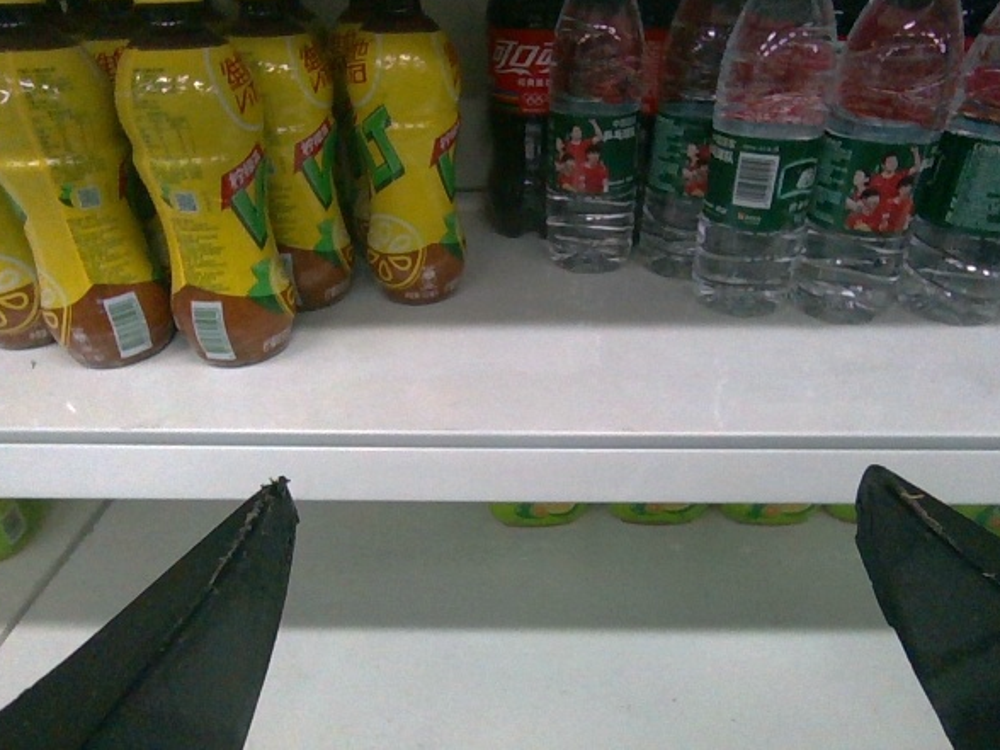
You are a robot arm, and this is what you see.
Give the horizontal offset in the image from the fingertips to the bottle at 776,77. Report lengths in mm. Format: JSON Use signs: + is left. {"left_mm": -143}
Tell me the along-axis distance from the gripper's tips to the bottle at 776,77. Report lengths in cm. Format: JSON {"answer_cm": 33.1}
